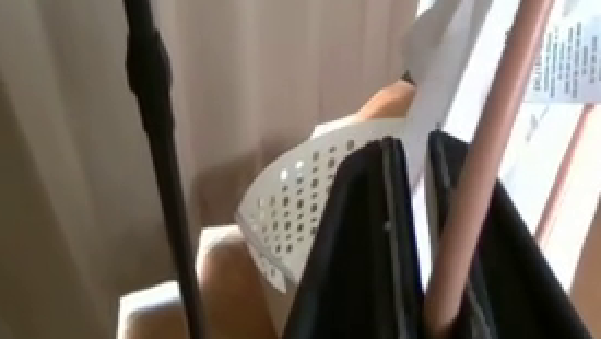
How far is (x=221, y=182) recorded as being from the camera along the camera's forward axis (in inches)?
49.82

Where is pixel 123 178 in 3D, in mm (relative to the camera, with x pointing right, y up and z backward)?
(-253, -13, -1041)

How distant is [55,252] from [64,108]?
0.760 ft

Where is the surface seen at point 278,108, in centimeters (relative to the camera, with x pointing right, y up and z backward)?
(-3.7, 11.2, -130.8)

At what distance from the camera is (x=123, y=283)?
1.179m

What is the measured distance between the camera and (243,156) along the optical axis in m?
1.286

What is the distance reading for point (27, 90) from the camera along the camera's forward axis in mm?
815

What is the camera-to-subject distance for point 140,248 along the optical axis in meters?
1.170

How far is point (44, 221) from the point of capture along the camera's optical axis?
37.54 inches

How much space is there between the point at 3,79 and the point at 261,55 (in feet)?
1.551

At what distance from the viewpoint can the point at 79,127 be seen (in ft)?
3.004

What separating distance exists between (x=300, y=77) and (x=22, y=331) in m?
0.630

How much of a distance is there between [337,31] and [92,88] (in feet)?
1.894

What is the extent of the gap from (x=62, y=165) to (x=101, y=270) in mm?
250

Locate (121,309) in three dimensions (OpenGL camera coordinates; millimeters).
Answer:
(-303, -239, -1221)

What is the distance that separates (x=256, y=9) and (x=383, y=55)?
545mm

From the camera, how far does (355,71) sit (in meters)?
1.495

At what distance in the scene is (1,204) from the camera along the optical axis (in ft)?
2.864
